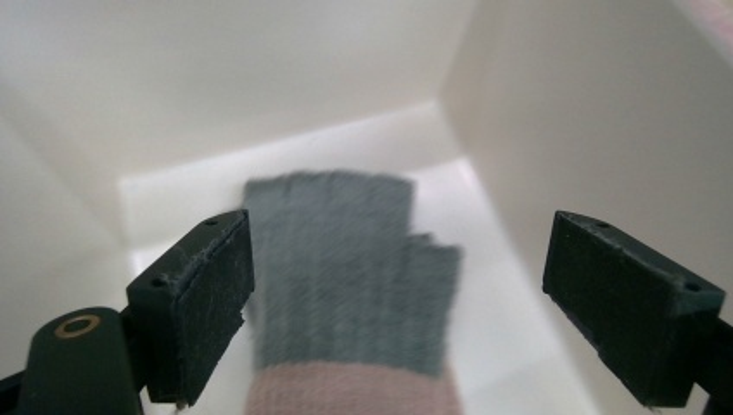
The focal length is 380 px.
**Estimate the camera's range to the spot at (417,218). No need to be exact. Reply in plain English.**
Roughly 23 cm.

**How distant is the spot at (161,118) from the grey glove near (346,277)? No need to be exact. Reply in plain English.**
Close to 13 cm.

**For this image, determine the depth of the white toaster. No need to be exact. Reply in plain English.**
I can't spot any white toaster.

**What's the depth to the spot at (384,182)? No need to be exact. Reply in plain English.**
About 23 cm.

